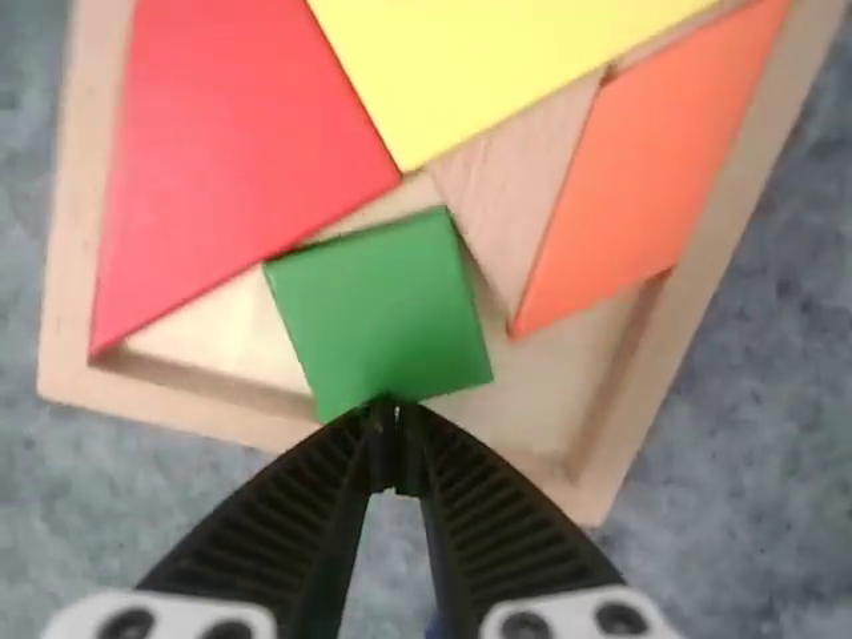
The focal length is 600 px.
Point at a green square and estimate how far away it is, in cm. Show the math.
Pixel: (377, 306)
Opposite edges: (296, 348), (471, 291)
Size in pixels = √((471 − 296)² + (348 − 291)²) = 184 px
Real size ≈ 3.6 cm
Depth = focal length × real size ÷ size in pixels = 600 × 3.6 ÷ 184 = 11.7 cm
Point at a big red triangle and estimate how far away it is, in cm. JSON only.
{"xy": [249, 147], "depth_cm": 10.6}
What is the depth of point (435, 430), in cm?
11.3
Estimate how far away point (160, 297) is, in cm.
11.5
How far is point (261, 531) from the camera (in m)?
0.088
